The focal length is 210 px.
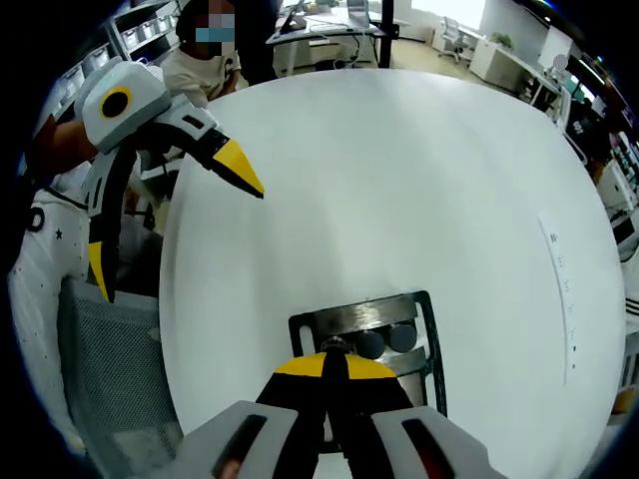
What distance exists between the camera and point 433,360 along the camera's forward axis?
167mm

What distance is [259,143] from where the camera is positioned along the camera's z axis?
27.4 cm

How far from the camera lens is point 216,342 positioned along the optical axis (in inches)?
7.39

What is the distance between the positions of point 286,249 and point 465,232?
20.6 cm

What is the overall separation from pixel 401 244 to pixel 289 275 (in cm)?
12.0

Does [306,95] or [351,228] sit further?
[306,95]

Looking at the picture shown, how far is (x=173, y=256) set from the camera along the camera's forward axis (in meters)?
0.22

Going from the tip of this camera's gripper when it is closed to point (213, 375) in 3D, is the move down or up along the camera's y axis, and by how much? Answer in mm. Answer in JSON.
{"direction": "down", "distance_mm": 71}

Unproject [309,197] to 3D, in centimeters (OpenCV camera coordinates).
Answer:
(-2.5, -6.5, 23.5)

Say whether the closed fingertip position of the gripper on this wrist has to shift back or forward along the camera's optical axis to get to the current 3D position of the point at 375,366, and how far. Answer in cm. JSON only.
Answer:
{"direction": "back", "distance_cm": 3.3}

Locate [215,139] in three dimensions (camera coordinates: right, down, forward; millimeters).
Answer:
(-84, -83, 121)

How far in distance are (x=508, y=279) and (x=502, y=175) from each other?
0.573 ft

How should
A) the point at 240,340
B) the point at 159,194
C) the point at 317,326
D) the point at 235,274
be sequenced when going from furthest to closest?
the point at 159,194, the point at 235,274, the point at 240,340, the point at 317,326

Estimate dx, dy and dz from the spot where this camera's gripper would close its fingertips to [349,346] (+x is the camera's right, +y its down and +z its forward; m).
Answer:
(0.009, 0.005, 0.014)

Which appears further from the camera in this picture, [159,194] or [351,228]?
[159,194]

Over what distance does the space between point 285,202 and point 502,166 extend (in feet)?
1.15

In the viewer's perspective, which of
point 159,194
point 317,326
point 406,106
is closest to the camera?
point 317,326

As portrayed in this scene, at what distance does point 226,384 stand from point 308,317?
0.12 meters

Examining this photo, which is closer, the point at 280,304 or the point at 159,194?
the point at 280,304

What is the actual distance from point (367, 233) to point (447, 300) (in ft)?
0.36

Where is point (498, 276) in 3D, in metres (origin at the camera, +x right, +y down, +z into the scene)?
(0.198, 0.028, 0.192)

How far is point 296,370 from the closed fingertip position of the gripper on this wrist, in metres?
0.05

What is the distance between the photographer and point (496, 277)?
0.19m

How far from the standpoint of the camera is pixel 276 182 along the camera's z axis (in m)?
0.25

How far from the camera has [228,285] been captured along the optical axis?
20.7 centimetres

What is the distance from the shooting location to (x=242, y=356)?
0.600 feet

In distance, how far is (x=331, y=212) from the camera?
0.746 feet
